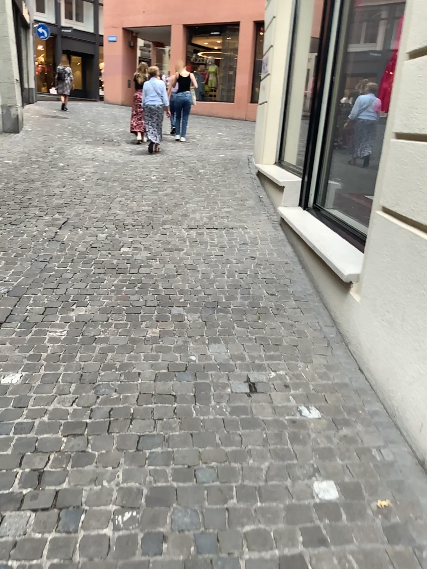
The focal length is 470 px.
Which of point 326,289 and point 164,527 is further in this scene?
point 326,289

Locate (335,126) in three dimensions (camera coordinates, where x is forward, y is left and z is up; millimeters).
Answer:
(4656, -1224, 1507)

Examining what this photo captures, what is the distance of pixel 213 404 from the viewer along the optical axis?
2.27 metres

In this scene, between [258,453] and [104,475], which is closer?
[104,475]

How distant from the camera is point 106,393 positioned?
2305 mm

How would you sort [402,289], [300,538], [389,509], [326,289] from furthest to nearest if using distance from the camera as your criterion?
1. [326,289]
2. [402,289]
3. [389,509]
4. [300,538]

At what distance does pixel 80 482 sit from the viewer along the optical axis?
175 cm

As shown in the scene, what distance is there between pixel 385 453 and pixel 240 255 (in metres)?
2.48

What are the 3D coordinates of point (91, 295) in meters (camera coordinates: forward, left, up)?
(3.39, 0.88, -0.13)

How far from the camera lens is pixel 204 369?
2.57 m

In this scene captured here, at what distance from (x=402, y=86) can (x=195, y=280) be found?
79.3 inches

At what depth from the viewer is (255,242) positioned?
4.57 metres

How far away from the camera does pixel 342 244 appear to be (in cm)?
349

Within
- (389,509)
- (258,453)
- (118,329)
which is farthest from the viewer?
(118,329)

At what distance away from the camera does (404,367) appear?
7.09 feet

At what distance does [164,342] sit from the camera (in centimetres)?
282

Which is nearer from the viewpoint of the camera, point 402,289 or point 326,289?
point 402,289

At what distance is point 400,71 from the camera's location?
7.53 feet

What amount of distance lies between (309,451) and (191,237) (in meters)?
2.95

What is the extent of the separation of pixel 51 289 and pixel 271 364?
178 centimetres

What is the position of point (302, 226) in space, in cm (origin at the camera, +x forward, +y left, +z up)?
(420, -81, 46)

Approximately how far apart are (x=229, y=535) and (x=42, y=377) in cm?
131

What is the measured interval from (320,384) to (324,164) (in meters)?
2.90
